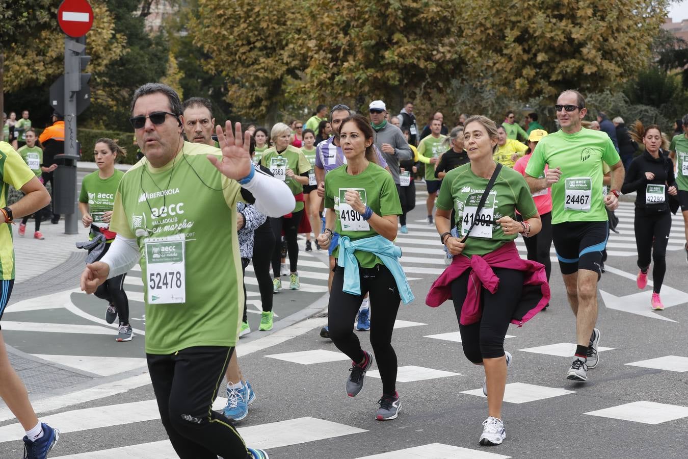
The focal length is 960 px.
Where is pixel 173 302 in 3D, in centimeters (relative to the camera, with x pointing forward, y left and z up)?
(399, 71, -30)

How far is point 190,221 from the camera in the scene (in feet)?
13.1

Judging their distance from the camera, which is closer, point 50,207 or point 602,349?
point 602,349

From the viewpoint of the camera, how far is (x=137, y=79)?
164 feet

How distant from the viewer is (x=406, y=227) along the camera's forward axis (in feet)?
63.6

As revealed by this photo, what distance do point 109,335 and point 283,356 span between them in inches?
76.3

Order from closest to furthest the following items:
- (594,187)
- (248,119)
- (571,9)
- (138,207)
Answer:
(138,207) → (594,187) → (571,9) → (248,119)

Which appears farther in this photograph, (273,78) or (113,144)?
(273,78)

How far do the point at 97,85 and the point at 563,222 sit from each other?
43151mm

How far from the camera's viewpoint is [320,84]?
31406 millimetres

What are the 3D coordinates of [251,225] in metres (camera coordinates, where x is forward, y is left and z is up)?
(7.48, 0.72, 0.03)

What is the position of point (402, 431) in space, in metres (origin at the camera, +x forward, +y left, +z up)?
(5.79, -0.35, -1.21)

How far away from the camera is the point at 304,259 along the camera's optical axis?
14.8 metres

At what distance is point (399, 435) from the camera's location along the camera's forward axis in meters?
5.69

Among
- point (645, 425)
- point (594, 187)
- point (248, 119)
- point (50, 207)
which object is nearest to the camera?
point (645, 425)

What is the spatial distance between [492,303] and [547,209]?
4.79m

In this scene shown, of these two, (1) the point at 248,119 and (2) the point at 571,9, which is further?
(1) the point at 248,119

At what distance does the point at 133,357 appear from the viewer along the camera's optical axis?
8.17m

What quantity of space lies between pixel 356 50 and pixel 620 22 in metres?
7.79

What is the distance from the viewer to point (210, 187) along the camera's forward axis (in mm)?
3996

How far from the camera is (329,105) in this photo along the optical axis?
112 feet

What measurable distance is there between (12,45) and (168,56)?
37240 millimetres

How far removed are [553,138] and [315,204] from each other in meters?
7.01
